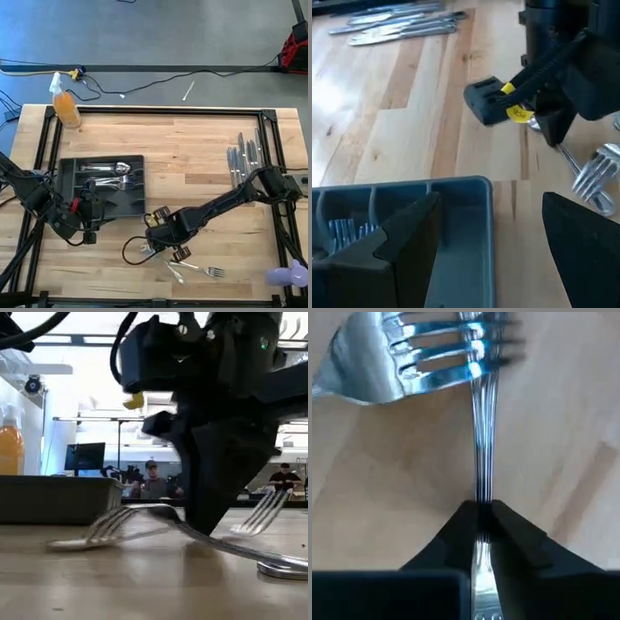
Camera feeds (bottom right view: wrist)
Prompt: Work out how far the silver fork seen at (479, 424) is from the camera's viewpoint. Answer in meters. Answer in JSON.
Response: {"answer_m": 0.112}

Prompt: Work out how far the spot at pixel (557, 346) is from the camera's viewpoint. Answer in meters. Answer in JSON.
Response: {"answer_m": 0.112}

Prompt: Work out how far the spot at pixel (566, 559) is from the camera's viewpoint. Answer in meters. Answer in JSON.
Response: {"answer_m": 0.063}

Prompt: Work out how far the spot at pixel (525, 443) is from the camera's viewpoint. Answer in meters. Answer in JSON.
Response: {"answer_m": 0.116}

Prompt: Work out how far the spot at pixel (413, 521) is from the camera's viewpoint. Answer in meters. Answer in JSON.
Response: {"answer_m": 0.115}

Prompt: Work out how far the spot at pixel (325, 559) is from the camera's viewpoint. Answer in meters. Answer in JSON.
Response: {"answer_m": 0.112}

